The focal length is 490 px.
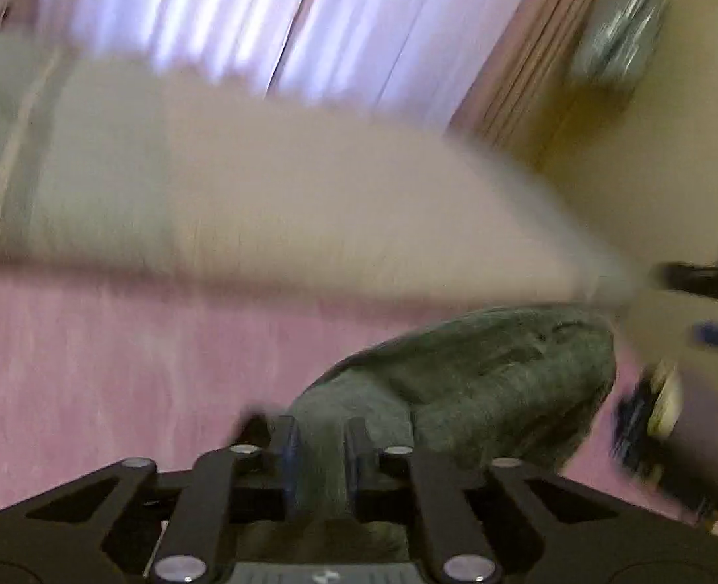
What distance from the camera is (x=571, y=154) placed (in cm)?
222.6

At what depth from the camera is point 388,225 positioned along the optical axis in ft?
2.96

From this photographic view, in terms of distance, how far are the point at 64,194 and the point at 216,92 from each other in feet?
1.92

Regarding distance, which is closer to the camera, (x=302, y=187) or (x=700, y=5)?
(x=302, y=187)

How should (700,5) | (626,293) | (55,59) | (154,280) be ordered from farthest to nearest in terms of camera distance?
1. (700,5)
2. (626,293)
3. (55,59)
4. (154,280)

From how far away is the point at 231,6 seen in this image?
1467 millimetres

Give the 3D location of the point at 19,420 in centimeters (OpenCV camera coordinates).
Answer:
(-37.7, 14.1, 44.0)

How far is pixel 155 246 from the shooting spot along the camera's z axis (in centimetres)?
65.1

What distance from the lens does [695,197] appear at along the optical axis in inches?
66.57

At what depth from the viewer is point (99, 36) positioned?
1.39 m

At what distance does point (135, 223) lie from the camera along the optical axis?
0.64m

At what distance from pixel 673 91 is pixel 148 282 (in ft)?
7.24

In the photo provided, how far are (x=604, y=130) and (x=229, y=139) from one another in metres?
1.90

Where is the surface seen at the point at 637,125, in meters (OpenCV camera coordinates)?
(1.290, -0.771, 1.914)

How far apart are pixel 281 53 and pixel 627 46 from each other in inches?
56.19

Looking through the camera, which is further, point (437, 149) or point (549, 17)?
point (549, 17)

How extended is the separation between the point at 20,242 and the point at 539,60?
2.02 meters

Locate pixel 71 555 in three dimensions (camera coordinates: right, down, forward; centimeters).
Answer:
(-4.2, 3.9, 5.6)

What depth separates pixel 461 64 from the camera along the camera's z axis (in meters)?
1.84

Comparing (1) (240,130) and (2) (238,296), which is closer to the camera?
(2) (238,296)

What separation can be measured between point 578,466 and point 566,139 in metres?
1.94

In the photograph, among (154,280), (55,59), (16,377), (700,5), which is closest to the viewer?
(16,377)

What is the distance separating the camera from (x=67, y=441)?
1.484 feet
